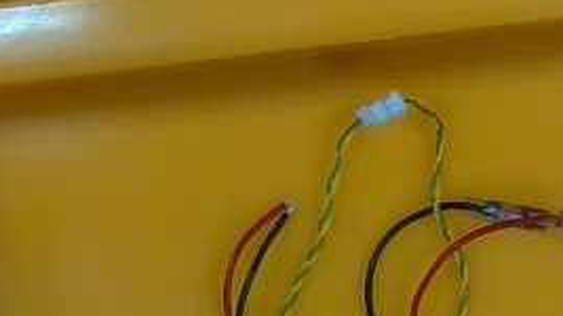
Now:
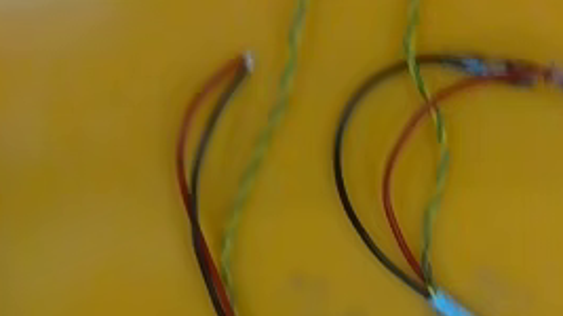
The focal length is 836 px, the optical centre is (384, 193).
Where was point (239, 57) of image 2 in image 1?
[281, 205]
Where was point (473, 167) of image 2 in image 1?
[492, 301]
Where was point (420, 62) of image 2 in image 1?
[444, 208]
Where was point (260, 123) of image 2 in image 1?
[299, 262]
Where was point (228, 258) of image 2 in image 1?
out of view
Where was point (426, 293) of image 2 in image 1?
out of view
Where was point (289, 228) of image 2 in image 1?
out of view
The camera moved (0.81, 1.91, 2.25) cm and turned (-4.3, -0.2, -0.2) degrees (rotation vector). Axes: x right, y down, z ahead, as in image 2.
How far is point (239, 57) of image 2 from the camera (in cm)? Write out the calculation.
Match in image 1: (281, 205)
Lens distortion: small
Corrected for the turn = (281, 205) rotated by (4.3, 0.2, 0.2) degrees = (284, 142)
Shift in y = 142 − 57 = 85 px
Pixels from centre = 142 − 193 = -51 px
Depth = (focal length × move down − pixels from centre × move ahead) / shift = (836 × 1.91 − (-51) × 2.25) / 85 = (1596.76 − (-114.75)) / 85 = 1711.51 / 85 = 20.1 cm
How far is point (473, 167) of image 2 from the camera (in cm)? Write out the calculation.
Match in image 1: (492, 301)
Lens distortion: small
Corrected for the turn = (492, 301) rotated by (4.3, 0.2, 0.2) degrees = (494, 238)
Shift in y = 238 − 167 = 71 px
Pixels from centre = 238 − 193 = 45 px
Depth = (focal length × move down − pixels from centre × move ahead) / shift = (836 × 1.91 − 45 × 2.25) / 71 = (1596.76 − 101.25) / 71 = 1495.51 / 71 = 21.1 cm
